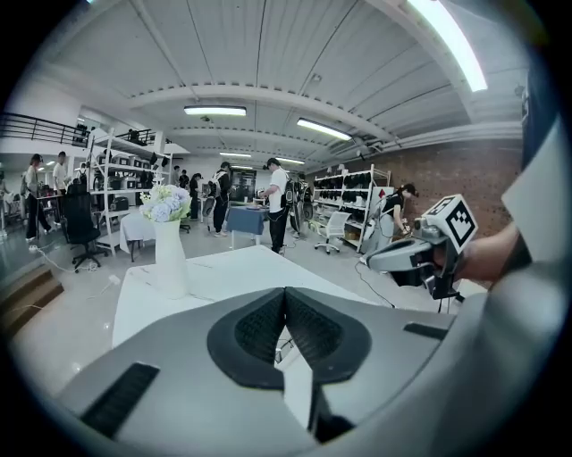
### Of the two, pixel 342,109 and pixel 209,224, which is closest to the camera?
pixel 342,109

### Which one is less deep in the scene, pixel 349,258 or pixel 194,261?
pixel 194,261

### Estimate how far from the lens pixel 170,177 is. Answer in m.
2.87 m

### If I'm looking through this camera, how far away is pixel 208,256, in m?
0.60 m

### does the camera sit more than 3 m from pixel 274,204
Reply YES or NO.
NO

### Pixel 208,256 is how far from pixel 274,204, in m?
1.56 m

